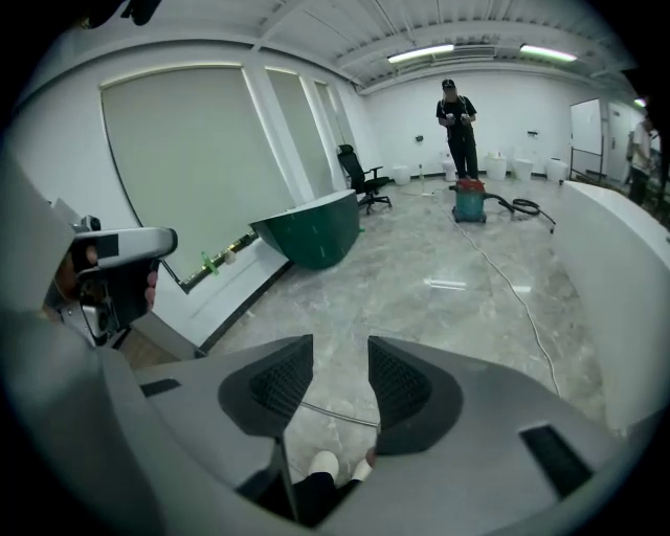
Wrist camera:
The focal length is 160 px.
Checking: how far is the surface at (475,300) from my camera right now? Approximately 0.75 meters
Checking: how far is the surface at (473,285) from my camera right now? Approximately 0.84 meters
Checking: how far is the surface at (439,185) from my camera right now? Approximately 2.77 meters
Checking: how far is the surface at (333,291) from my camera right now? Approximately 1.25 meters
